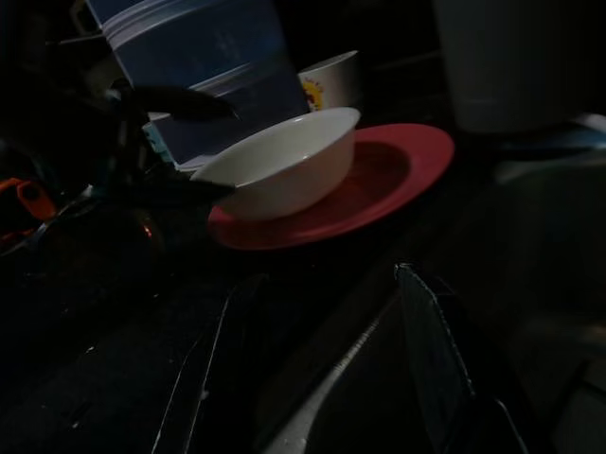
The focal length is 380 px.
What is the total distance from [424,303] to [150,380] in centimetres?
16.7

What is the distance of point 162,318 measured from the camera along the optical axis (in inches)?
9.58

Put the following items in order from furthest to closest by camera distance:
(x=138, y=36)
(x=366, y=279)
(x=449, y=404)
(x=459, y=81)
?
(x=138, y=36) > (x=459, y=81) > (x=366, y=279) > (x=449, y=404)

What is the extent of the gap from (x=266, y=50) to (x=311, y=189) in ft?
0.978

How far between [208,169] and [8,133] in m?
0.142

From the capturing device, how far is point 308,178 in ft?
0.837

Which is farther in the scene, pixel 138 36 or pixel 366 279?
pixel 138 36

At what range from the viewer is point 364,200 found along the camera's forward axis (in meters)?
0.266

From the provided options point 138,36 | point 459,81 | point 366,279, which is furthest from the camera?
point 138,36

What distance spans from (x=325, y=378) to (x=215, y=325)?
4.42 inches

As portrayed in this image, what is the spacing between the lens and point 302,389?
0.578 feet

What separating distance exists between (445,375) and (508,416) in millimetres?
14

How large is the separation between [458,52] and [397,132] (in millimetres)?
78

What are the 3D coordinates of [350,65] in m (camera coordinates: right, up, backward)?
(0.064, 0.209, -0.517)

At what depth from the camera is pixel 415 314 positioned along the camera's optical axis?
0.093 meters

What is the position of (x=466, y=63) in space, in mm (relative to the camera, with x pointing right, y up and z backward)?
(124, 119, -291)

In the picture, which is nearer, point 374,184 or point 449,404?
point 449,404

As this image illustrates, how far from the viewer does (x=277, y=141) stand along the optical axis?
0.364 m

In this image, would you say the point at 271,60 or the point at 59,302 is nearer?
the point at 59,302

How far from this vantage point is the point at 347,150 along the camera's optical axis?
0.273 meters

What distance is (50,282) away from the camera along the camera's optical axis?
37.1 cm

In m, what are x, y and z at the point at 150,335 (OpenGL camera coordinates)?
(-0.093, -0.070, -0.232)

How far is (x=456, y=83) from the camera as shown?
30.2cm
